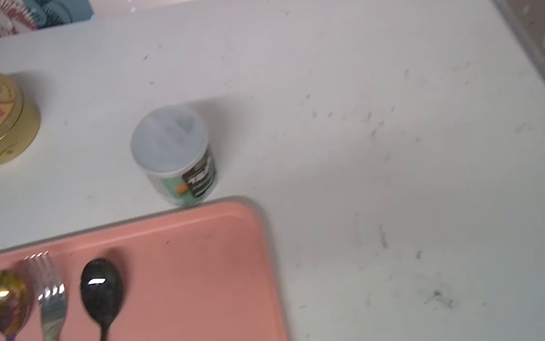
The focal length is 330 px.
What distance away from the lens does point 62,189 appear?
1.150 feet

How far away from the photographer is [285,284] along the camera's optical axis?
11.77 inches

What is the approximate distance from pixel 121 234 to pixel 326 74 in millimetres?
288

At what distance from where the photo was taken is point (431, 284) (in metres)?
0.298

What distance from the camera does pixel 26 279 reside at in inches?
11.89

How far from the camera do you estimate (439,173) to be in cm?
35.0

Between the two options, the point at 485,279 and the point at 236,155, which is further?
the point at 236,155

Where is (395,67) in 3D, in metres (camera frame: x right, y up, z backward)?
(0.143, 0.111, -0.420)

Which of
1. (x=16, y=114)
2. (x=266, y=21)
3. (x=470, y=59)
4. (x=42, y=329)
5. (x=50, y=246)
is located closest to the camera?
(x=42, y=329)

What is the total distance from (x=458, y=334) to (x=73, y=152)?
42.1 cm

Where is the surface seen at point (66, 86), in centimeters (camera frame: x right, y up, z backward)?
(-26.6, 9.9, -42.2)

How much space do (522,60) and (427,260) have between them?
0.263 m

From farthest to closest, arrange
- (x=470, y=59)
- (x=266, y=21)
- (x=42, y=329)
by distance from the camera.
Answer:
(x=266, y=21), (x=470, y=59), (x=42, y=329)

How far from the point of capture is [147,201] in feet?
1.121

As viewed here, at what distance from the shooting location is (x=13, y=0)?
46.7 centimetres

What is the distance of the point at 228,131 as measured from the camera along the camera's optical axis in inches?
15.01

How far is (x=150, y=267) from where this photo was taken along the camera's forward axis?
1.005 ft

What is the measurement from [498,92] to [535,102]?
3.7cm

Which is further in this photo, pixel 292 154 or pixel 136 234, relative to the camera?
pixel 292 154

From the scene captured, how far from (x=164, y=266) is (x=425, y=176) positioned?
0.271 meters

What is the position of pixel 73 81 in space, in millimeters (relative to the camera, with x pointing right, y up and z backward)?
(-258, 105, -425)

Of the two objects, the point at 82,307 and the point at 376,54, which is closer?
the point at 82,307

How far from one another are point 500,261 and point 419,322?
93mm
